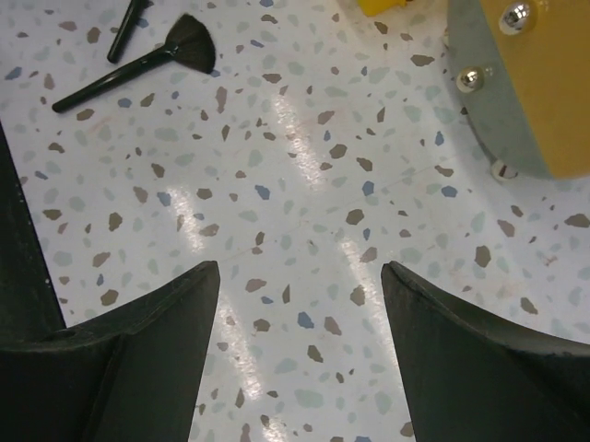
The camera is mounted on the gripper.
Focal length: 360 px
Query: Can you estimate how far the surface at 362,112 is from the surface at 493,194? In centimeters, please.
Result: 15.8
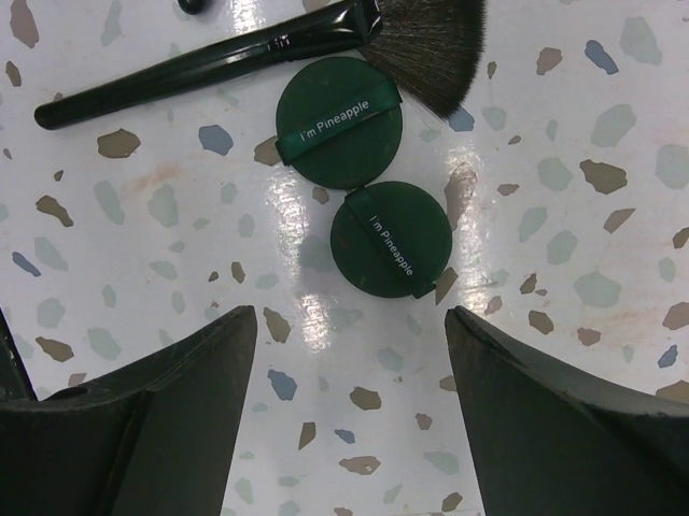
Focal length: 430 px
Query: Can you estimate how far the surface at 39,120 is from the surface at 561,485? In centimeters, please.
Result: 22.3
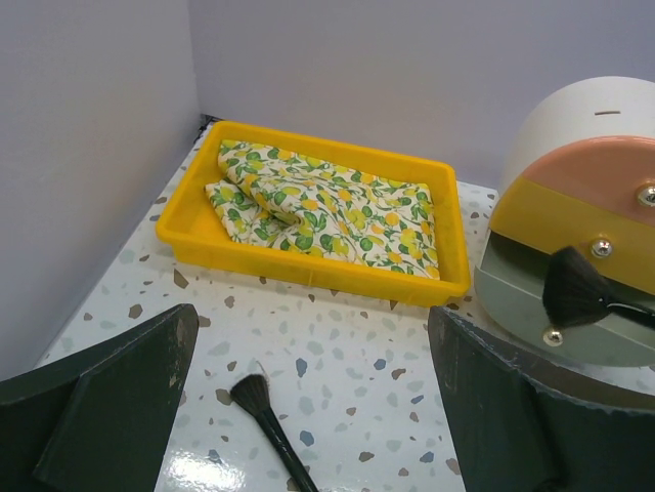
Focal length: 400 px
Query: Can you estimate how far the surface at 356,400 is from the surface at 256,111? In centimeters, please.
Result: 52.2
